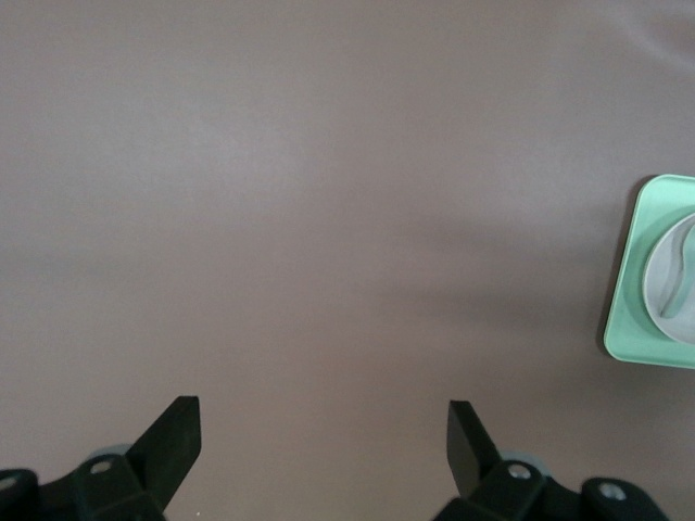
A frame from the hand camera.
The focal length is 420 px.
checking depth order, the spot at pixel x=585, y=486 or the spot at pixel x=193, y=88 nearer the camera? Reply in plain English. It's the spot at pixel x=585, y=486.
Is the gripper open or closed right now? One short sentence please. The gripper is open, with a wide gap between its two black fingers.
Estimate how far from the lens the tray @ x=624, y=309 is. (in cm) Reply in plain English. The depth is 59.2 cm.
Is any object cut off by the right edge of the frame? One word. Yes
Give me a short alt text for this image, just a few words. Robot gripper above a mostly bare surface, green tray at right
